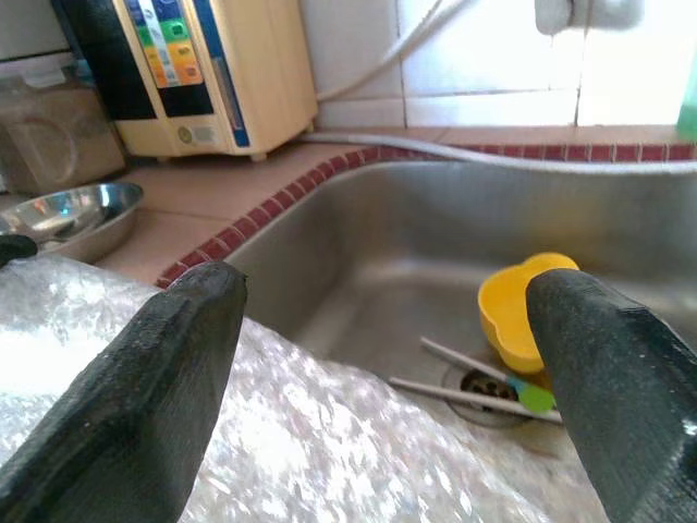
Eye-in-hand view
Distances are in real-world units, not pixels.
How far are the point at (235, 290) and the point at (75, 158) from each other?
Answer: 501 mm
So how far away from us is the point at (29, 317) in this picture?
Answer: 209 mm
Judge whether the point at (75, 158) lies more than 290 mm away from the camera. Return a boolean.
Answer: true
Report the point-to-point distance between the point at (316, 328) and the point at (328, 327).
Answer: 13 mm
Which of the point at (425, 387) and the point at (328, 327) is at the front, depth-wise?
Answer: the point at (425, 387)
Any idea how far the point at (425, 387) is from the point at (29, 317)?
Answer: 296 mm
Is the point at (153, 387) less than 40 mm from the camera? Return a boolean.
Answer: false
